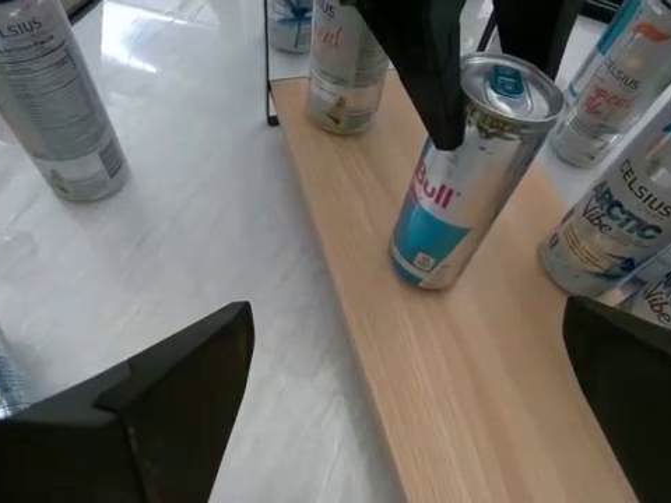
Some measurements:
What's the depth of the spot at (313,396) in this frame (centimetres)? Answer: around 29.4 cm
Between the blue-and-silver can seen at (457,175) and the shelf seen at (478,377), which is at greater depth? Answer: the shelf
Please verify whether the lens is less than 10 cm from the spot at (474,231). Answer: no
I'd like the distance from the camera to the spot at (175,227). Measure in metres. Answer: around 0.351 m
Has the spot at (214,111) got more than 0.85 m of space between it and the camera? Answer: no
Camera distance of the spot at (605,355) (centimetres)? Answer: around 8.7 cm
